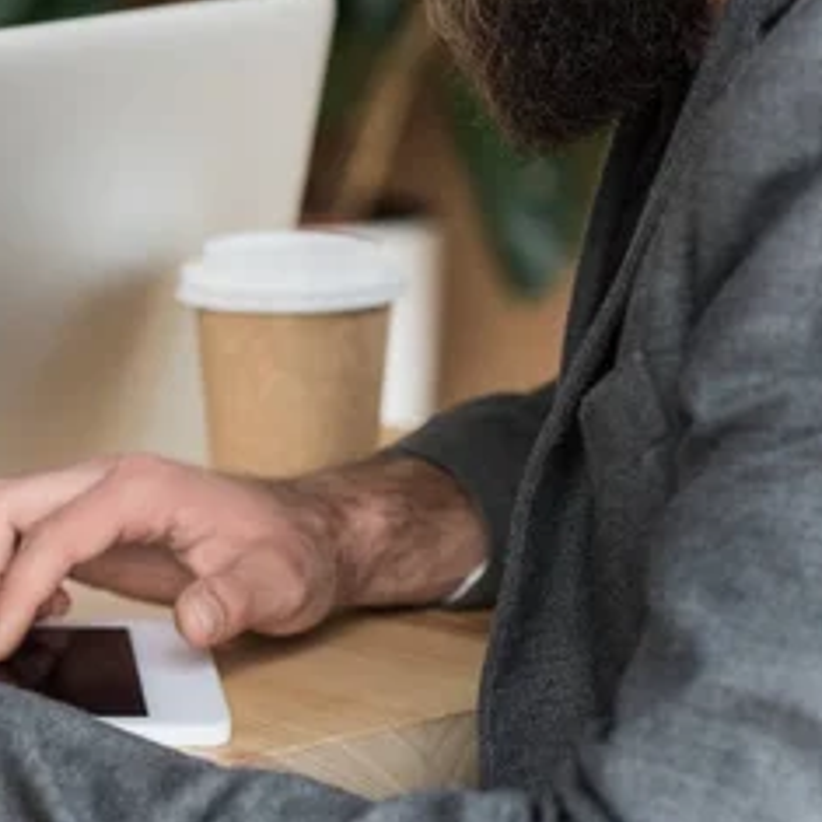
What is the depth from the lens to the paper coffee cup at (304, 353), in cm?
195.9
